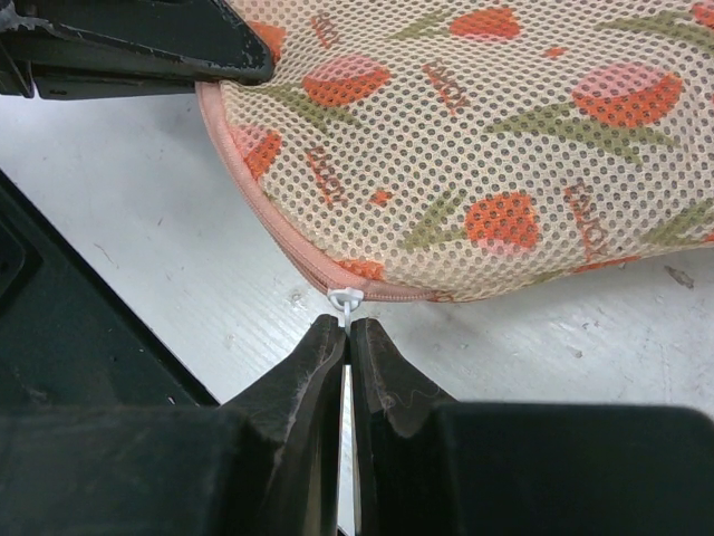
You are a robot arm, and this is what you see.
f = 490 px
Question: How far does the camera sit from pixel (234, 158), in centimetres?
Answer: I'd estimate 16.1 centimetres.

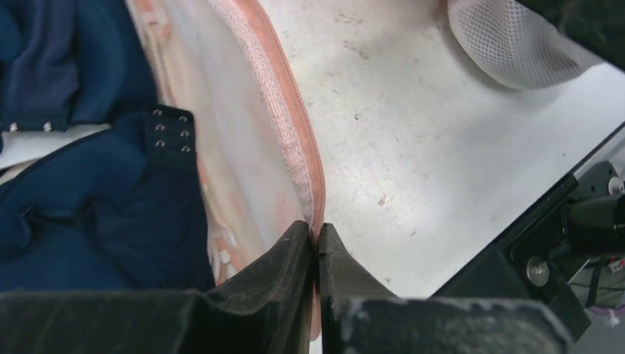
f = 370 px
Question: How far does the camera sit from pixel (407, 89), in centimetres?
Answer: I'd estimate 36.4 centimetres.

